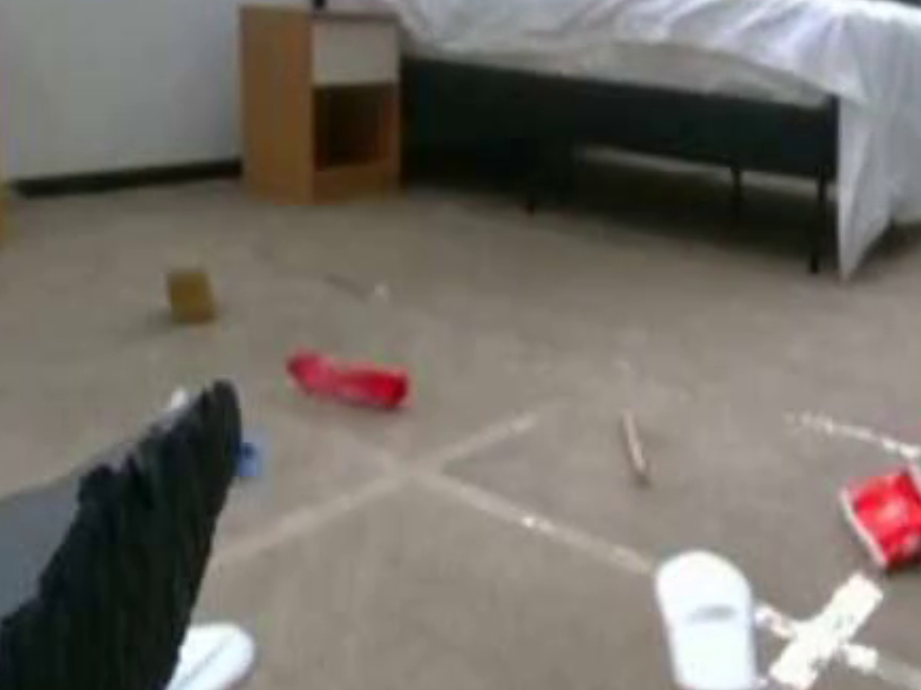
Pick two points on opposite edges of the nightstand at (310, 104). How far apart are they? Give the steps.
Actual span ≈ 48.4 cm
Edge pixels: (242, 104), (399, 104)
Span in pixels = 399 - 242 = 157 px
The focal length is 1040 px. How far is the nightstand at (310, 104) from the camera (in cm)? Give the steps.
Depth = focal length × actual span / span in pixels = 1040 × 48.4 / 157 = 320.6 cm
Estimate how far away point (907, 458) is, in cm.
159.4
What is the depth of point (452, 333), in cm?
202.9
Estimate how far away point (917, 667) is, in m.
1.07
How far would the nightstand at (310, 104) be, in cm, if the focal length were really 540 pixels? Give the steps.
Depth = focal length × actual span / span in pixels = 540 × 48.4 / 157 = 166.5 cm
